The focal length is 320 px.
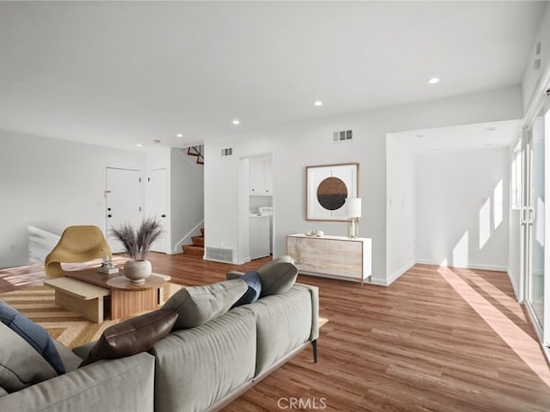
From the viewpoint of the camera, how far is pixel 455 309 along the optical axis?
3625 millimetres

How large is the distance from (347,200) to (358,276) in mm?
1107

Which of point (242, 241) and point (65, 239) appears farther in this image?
point (242, 241)

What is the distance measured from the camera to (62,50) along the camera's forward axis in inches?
121

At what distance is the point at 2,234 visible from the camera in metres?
6.34

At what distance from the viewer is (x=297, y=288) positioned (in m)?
2.37

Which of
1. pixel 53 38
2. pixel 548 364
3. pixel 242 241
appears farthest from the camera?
pixel 242 241

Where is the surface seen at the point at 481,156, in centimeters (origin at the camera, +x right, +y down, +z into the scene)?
(378, -91, 578)

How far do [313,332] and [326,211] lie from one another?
314 centimetres

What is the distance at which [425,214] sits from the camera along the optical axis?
640 centimetres

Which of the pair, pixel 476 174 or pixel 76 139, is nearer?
pixel 476 174

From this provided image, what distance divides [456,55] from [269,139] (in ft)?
11.5

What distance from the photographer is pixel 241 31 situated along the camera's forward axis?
2.72 metres

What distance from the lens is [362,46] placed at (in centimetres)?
294

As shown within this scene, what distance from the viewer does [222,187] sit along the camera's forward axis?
6874 mm

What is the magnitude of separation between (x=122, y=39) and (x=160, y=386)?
2802mm

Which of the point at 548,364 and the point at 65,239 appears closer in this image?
the point at 548,364

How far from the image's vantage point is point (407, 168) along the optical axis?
5.88m

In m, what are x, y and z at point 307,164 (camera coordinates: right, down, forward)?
(0.56, -0.71, 5.53)

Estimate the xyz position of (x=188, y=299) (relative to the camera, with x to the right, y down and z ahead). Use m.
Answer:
(-0.42, 0.46, 1.60)

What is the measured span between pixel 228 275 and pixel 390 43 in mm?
2559

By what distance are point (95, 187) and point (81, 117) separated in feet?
8.93

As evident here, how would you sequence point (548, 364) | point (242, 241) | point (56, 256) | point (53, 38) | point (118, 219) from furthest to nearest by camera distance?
point (118, 219) > point (242, 241) > point (56, 256) > point (53, 38) > point (548, 364)
